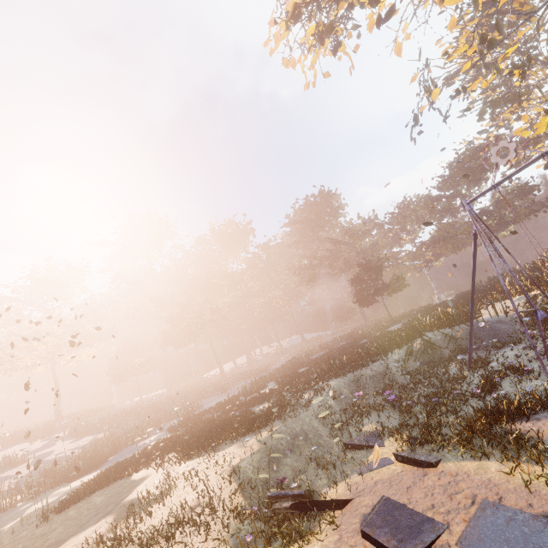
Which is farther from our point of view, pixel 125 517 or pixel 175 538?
pixel 125 517

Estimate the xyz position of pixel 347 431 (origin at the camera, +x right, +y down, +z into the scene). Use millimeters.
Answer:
(2695, 5784, 10086)

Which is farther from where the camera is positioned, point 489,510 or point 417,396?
point 417,396

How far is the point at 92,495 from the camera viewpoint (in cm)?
1327

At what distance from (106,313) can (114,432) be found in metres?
24.1

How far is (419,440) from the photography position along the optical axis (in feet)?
25.1

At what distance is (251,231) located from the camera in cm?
7025

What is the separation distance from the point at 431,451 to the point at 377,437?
88.7 inches

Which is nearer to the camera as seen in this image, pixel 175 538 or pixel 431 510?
pixel 431 510

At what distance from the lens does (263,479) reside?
871 cm

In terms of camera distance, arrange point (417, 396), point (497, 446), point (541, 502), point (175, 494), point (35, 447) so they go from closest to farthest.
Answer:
point (541, 502)
point (497, 446)
point (175, 494)
point (417, 396)
point (35, 447)

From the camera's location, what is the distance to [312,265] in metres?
46.1

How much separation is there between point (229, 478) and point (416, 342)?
13581mm

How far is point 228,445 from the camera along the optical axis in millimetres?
11828

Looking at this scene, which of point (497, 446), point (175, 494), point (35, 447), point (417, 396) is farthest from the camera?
point (35, 447)

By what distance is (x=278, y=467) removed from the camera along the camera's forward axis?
9422 millimetres

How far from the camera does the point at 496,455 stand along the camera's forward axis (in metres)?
6.09

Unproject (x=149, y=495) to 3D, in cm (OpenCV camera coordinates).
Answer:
(-464, 825, 1021)

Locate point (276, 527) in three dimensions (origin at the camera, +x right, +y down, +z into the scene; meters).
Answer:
(0.07, 6.22, 6.73)

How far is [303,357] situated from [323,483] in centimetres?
2810

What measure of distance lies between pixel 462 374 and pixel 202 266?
53084 mm

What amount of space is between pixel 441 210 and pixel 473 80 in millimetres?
17921

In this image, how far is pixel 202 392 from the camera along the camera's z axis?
1658 inches
